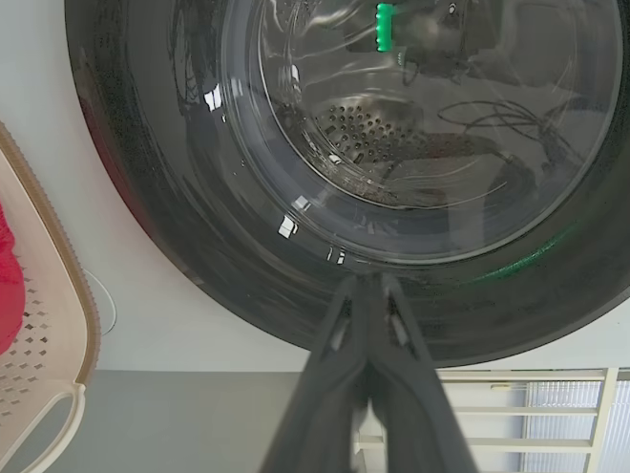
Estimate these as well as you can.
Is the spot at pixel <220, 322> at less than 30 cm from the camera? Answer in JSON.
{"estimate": false}
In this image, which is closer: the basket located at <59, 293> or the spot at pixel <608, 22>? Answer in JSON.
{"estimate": "spot at pixel <608, 22>"}
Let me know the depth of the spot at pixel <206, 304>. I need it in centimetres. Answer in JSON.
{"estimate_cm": 47.2}
